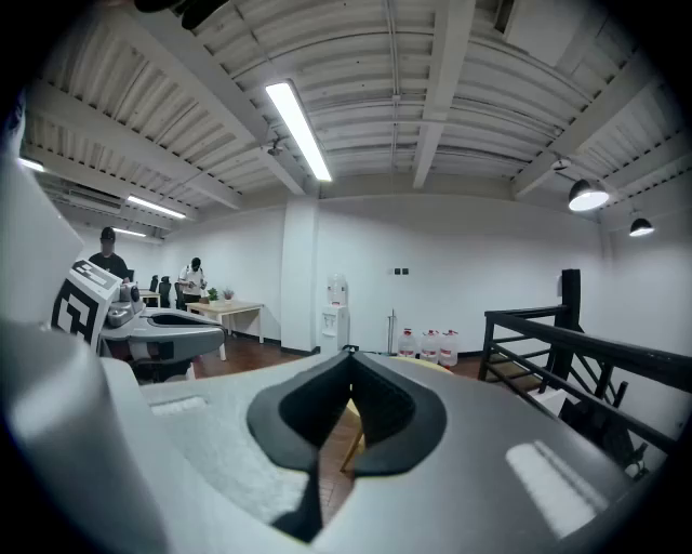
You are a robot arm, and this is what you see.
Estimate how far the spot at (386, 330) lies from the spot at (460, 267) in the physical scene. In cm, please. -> Roughly 138.6 centimetres.
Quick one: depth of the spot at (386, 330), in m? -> Roughly 2.225 metres.
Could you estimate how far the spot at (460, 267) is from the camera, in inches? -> Roughly 81.6 inches.
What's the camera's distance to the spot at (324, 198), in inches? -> Roughly 94.7 inches.
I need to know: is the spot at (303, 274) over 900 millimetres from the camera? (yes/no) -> Yes.
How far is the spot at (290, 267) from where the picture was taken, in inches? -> Roughly 90.9 inches.
